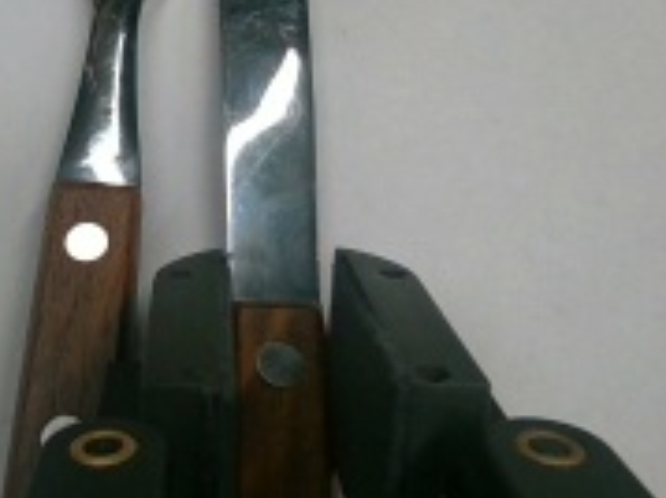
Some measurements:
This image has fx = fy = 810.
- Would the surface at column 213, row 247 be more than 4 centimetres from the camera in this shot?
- yes
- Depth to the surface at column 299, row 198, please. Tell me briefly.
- Looks like 10.3 centimetres.
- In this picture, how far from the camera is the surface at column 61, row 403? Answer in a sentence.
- It's roughly 9.3 centimetres from the lens.
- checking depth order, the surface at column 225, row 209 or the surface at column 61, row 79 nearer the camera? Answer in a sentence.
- It looks like the surface at column 225, row 209 is nearer.
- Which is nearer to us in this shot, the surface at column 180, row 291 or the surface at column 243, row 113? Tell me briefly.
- The surface at column 180, row 291, I think.
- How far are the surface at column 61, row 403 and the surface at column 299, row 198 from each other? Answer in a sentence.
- They're about 3.9 centimetres apart.
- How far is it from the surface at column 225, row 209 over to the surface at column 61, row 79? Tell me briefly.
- ~4.8 centimetres
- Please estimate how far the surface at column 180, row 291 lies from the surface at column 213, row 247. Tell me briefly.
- Close to 1.6 centimetres.
